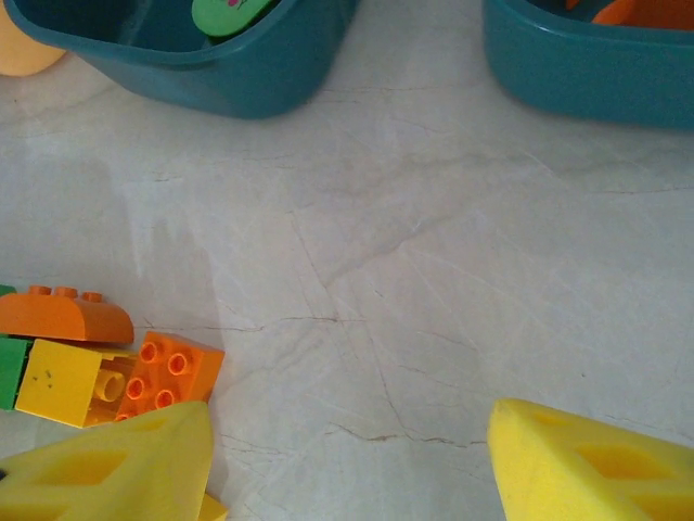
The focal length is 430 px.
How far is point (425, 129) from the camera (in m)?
0.203
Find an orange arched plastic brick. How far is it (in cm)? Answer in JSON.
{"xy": [61, 314], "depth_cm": 19.2}
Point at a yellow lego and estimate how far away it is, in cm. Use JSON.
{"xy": [73, 385], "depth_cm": 18.2}
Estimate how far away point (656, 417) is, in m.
0.156
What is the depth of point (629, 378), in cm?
16.1
